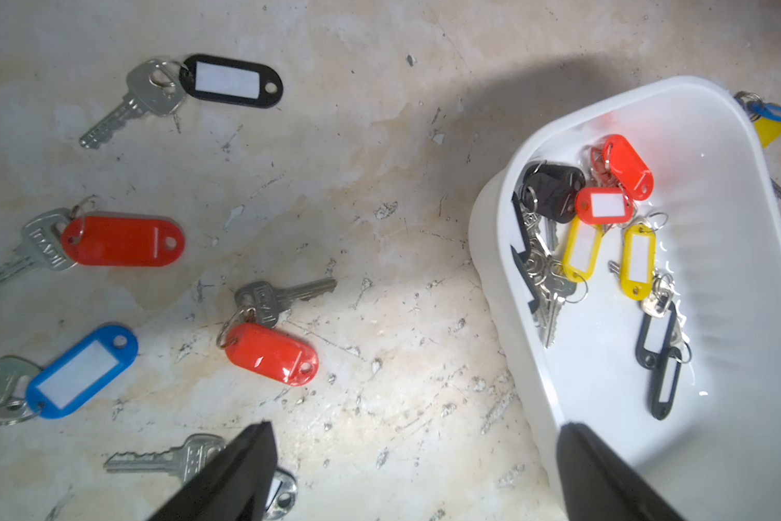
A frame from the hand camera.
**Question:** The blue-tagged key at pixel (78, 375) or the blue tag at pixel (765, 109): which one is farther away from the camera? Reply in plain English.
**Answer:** The blue tag is the farther one.

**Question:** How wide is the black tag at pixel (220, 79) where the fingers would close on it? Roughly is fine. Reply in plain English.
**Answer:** It measures about 2 cm.

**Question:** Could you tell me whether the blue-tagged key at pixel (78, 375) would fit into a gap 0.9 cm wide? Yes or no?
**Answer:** No

